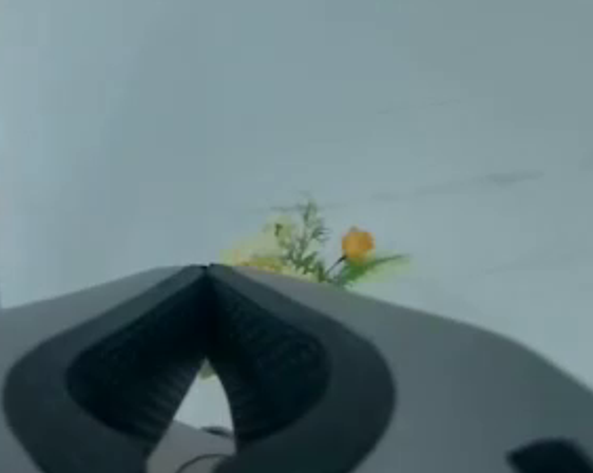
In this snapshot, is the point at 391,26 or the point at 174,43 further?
the point at 174,43

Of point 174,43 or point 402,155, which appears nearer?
point 402,155

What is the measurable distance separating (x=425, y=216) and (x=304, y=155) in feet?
0.558

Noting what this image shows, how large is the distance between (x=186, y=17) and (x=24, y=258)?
2.723 ft

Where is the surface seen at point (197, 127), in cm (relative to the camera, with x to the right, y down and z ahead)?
(-15.8, -17.1, 48.2)

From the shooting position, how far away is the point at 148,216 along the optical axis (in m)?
0.552

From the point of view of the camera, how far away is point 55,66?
23.54 inches

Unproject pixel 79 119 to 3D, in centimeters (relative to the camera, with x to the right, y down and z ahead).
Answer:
(-49.5, -24.0, 58.7)

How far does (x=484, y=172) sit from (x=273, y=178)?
26.8 centimetres

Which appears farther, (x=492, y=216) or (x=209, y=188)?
(x=209, y=188)

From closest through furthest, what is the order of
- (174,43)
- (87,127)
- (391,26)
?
(391,26) < (174,43) < (87,127)

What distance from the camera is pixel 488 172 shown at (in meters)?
0.367

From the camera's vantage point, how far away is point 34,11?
61.4 centimetres

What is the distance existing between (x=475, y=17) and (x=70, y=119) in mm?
818

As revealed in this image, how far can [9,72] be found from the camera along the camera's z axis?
0.705 meters

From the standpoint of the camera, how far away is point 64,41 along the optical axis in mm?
575

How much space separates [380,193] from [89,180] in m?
0.581

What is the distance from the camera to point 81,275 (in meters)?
0.654

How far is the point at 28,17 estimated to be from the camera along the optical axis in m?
0.630

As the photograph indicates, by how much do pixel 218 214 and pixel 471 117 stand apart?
1.225 ft

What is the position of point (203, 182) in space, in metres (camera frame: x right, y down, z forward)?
(-0.147, -0.081, 0.498)

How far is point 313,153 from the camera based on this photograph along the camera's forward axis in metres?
0.429

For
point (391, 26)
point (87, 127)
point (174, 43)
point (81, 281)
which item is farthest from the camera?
point (81, 281)
